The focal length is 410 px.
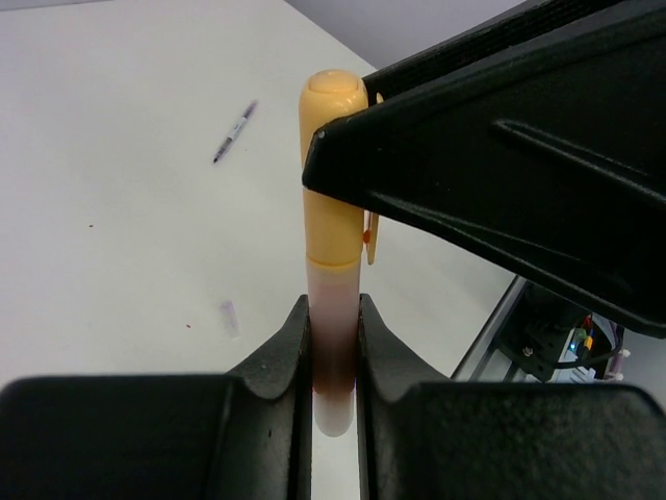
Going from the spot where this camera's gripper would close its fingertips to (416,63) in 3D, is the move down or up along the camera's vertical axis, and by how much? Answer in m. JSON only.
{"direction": "up", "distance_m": 0.061}

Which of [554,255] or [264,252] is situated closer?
[554,255]

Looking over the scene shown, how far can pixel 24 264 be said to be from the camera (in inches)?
13.35

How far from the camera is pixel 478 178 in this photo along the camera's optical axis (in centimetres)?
7.9

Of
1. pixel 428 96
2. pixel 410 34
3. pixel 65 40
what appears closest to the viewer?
pixel 428 96

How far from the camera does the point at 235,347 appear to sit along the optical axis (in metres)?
0.354

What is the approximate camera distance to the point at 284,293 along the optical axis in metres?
0.402

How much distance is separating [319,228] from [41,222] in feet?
1.248

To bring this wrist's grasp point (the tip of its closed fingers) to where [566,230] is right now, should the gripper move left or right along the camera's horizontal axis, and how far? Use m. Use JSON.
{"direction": "right", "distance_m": 0.047}

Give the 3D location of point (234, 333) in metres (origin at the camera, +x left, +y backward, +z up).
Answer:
(0.092, -0.361, -0.073)

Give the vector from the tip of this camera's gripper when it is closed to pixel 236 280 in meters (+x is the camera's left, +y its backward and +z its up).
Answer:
(0.097, -0.244, -0.009)

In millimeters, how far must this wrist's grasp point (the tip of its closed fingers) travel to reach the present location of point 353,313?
38

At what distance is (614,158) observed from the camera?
7.4cm

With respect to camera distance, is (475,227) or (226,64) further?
(226,64)

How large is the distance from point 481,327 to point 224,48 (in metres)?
0.551

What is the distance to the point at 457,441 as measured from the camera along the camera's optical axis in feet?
0.104

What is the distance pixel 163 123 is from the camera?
1.602 feet

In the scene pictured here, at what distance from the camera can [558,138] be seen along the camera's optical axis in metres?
0.073

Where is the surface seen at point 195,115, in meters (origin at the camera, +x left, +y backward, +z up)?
(0.182, -0.515, 0.173)

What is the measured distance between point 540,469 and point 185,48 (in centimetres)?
69.2

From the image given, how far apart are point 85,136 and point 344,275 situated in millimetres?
455

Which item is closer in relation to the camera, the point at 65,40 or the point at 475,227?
the point at 475,227

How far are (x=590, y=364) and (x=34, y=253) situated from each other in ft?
1.901

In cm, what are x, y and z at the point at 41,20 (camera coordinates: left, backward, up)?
(39.5, -53.6, 30.6)

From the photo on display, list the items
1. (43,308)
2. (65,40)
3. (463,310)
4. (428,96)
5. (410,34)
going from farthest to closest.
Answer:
(410,34) → (65,40) → (463,310) → (43,308) → (428,96)

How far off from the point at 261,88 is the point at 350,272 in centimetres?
56.2

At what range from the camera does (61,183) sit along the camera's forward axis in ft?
1.299
